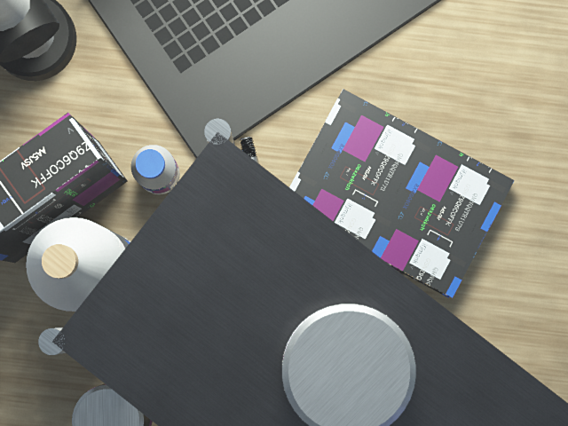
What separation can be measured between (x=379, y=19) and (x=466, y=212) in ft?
0.787

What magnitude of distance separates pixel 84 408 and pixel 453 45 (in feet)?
1.885

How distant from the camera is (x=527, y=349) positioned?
4.746ft

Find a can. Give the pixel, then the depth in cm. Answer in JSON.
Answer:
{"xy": [349, 368], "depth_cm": 82.0}

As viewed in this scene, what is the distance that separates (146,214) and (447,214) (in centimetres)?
33.5

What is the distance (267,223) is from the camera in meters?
0.862

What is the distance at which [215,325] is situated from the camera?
2.810ft

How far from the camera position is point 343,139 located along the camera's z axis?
143.2cm

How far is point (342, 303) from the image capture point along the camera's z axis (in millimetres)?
858

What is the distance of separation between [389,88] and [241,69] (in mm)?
168

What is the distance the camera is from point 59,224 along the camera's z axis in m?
1.213

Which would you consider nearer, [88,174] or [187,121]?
[88,174]

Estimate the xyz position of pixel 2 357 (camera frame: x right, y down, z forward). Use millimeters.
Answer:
(-314, 160, 1445)

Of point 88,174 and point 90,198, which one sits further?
point 90,198

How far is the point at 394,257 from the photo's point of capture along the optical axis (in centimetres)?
142.2

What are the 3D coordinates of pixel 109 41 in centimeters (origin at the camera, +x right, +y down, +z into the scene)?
(-19.8, -19.5, 147.3)

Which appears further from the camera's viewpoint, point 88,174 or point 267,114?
point 267,114

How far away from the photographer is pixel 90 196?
1389 mm
